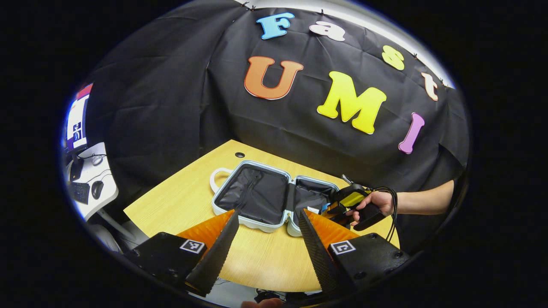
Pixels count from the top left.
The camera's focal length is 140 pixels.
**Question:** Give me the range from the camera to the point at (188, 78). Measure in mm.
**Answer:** 553 mm

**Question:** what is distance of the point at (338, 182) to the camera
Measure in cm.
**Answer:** 72.9 cm

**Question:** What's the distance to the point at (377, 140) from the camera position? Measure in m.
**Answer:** 0.603 m

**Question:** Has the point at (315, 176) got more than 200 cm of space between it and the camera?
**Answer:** No

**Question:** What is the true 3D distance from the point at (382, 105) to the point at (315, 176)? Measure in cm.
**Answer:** 60.6 cm

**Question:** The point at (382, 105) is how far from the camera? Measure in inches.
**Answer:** 20.2 in

